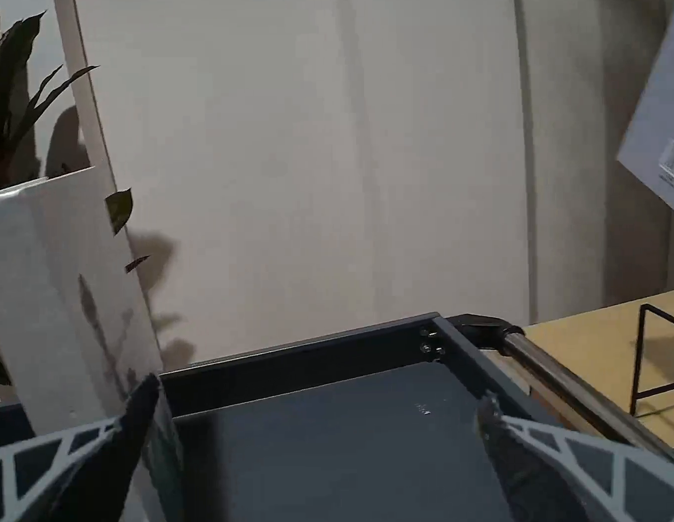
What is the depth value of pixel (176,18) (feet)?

4.6

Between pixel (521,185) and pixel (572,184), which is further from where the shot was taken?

pixel (572,184)

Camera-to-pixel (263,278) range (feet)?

5.4

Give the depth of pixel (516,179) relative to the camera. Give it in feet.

5.0

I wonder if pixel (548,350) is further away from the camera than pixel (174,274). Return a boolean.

false

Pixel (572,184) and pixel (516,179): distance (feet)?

1.3

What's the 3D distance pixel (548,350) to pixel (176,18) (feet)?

4.5

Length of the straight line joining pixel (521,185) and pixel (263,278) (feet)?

3.0

